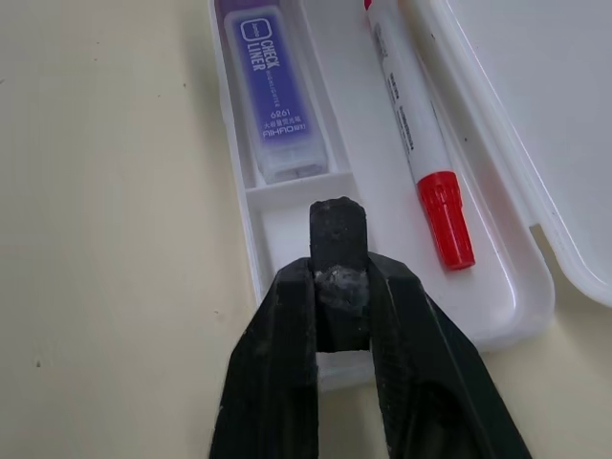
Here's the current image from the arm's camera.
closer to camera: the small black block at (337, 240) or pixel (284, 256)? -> the small black block at (337, 240)
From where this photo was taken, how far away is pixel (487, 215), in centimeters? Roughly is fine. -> I'd estimate 14 centimeters.
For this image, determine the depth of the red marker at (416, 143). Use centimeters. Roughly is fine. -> About 14 centimeters.
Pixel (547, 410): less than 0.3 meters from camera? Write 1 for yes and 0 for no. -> 1
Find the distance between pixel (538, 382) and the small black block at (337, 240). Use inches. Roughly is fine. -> 4 inches or so.
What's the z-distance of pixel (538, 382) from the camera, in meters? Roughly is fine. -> Depth: 0.12 meters.
